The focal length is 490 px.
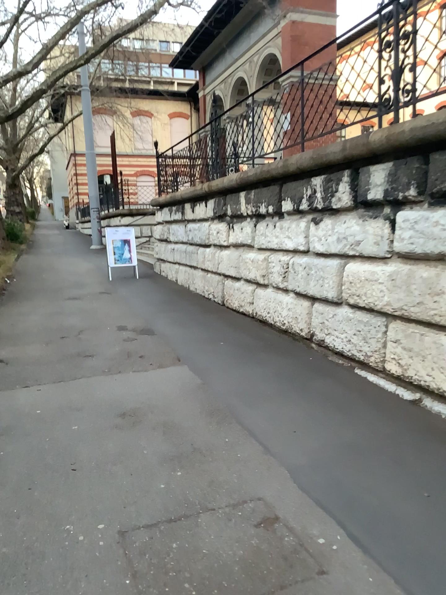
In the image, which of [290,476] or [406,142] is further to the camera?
[406,142]

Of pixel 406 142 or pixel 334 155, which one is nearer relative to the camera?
pixel 406 142

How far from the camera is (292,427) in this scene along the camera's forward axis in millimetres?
3309

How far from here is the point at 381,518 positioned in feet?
7.52

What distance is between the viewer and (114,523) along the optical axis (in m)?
2.32

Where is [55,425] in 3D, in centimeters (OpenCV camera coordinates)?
(-115, 93, 341)

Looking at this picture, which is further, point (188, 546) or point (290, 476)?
point (290, 476)

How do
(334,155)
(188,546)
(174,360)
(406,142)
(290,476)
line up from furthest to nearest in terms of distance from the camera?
(174,360) → (334,155) → (406,142) → (290,476) → (188,546)

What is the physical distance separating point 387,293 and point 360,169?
115 cm

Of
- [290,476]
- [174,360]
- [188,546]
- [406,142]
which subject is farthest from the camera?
[174,360]

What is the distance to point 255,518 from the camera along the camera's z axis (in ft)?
7.68

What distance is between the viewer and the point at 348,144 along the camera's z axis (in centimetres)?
434

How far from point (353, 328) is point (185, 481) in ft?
7.62

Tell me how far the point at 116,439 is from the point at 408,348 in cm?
224

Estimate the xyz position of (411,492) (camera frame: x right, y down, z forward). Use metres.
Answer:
(0.96, 1.02, 2.50)

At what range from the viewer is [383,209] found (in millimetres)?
4059

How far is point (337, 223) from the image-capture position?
468cm

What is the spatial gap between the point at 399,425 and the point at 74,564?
220 cm

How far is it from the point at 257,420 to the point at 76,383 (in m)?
1.69

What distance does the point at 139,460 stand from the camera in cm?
291

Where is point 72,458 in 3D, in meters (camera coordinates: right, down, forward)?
(-0.90, 1.00, 2.95)

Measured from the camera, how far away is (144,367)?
4.68 metres

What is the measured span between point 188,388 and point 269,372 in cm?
80
